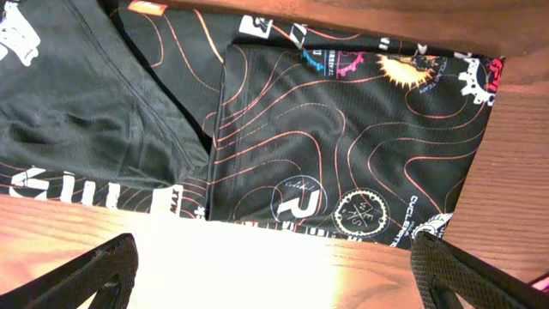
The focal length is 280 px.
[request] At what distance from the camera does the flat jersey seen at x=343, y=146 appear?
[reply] About 202 millimeters.
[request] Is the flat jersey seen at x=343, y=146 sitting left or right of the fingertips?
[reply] Right.
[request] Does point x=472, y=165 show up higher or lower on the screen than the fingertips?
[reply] Higher.
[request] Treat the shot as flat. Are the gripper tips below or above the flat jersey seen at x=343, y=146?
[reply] Below.
